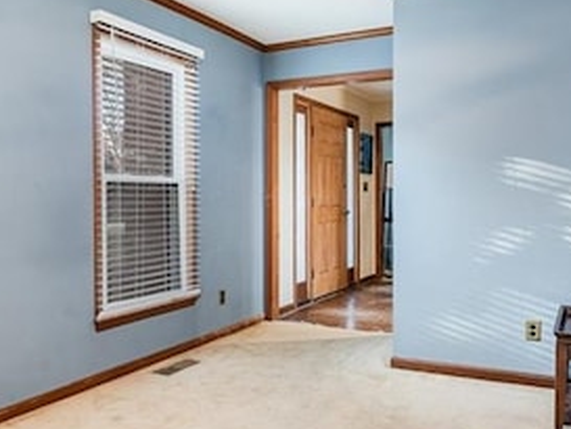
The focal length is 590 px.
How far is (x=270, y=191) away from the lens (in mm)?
5147

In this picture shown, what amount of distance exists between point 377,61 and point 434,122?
1.18 metres

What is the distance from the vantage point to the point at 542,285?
333cm

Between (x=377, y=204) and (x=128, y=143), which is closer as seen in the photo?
(x=128, y=143)

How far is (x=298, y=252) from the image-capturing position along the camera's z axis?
5.78 meters

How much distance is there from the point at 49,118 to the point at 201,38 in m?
1.56

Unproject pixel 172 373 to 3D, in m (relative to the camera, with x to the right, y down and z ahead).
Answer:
(-0.69, 0.98, 3.68)

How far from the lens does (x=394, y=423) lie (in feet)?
9.37

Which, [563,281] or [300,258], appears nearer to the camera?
[563,281]

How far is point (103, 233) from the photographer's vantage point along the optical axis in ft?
11.6

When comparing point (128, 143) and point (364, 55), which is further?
point (364, 55)

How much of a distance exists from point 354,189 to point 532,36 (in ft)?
12.5

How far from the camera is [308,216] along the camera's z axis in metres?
5.91

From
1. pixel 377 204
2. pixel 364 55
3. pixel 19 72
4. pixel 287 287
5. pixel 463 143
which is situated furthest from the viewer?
pixel 377 204

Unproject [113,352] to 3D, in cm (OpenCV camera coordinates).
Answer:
(-103, 83, 361)

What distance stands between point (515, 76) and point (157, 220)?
2.47 metres

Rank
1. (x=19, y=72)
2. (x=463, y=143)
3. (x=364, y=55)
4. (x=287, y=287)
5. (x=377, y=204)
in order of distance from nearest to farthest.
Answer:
1. (x=19, y=72)
2. (x=463, y=143)
3. (x=364, y=55)
4. (x=287, y=287)
5. (x=377, y=204)

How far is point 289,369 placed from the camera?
3.75 m

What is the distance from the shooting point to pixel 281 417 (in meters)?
2.94

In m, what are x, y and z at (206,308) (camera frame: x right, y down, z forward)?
(-0.59, 0.70, 4.45)

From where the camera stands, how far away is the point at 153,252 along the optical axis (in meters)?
4.03

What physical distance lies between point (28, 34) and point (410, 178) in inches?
91.8

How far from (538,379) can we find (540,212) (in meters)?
0.95
